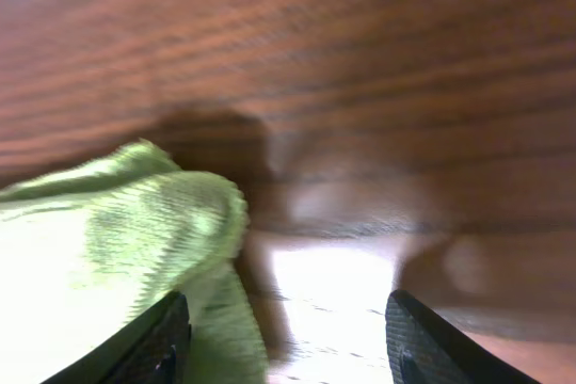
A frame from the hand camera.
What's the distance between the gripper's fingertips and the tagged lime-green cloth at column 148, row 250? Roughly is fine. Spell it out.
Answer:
four centimetres
